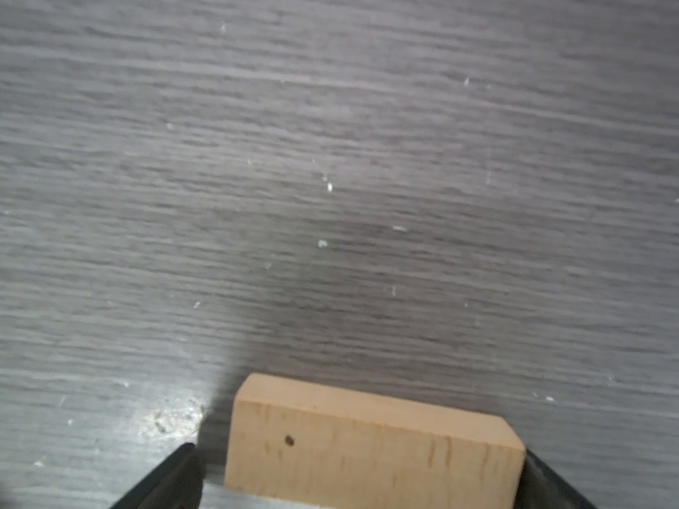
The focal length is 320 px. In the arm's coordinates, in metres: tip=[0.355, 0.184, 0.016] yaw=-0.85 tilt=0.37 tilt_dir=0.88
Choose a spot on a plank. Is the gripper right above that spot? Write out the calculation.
Plank: pixel (377, 466)
Spot straight below the gripper: (353, 461)
Offset right in the picture ≈ 0.007 m
Offset up in the picture ≈ 0.007 m
Picture right, in the arm's axes = (cos(yaw), sin(yaw)) = (cos(-0.85), sin(-0.85)) = (0.660, -0.751)
Picture up, in the arm's axes = (-sin(yaw), cos(yaw)) = (0.751, 0.660)
Move = offset right × picture right + offset up × picture up = 0.007 × (0.660, -0.751) + 0.007 × (0.751, 0.660) = (0.010, -0.001) m
New position = tip + move = (0.355, 0.184) + (0.010, -0.001) = (0.365, 0.183) m
Length of the move = √(0.010² + (-0.001)²) = 0.010 m
Lined up (within 0.02 m)? 0.010 < 0.02, so yes
